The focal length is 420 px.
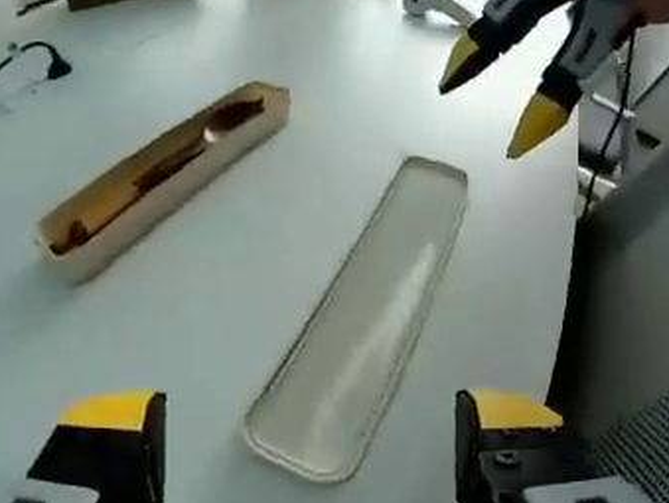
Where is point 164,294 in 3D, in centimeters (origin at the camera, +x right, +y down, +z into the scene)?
(-9.7, 2.7, 22.6)

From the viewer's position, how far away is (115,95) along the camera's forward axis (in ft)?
1.267

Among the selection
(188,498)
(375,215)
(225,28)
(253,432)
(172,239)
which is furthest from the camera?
(225,28)

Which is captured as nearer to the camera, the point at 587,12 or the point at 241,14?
the point at 587,12

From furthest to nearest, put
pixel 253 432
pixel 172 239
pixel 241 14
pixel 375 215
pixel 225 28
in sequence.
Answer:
pixel 241 14 > pixel 225 28 > pixel 375 215 > pixel 172 239 > pixel 253 432

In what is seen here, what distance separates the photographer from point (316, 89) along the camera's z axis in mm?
400

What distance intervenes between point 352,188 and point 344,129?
0.080 metres

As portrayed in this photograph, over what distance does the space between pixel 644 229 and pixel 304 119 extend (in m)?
0.300

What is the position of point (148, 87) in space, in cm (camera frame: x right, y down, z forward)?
(-20.3, -17.4, 39.8)

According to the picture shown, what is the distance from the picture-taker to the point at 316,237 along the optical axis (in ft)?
0.863

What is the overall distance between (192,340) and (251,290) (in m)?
0.045

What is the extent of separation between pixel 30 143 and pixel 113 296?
236 mm

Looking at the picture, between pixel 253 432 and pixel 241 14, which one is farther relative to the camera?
pixel 241 14

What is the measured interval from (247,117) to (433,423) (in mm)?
259

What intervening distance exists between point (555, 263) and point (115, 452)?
0.269m

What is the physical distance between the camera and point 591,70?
0.202 metres

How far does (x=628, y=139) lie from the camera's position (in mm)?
905

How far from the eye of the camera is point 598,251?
0.291 meters

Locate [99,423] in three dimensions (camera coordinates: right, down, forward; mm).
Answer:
(-56, 43, 84)

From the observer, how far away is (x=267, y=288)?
234 mm

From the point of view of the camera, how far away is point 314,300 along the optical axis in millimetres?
231

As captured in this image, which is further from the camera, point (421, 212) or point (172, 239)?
point (421, 212)

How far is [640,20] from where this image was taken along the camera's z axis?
0.619 feet
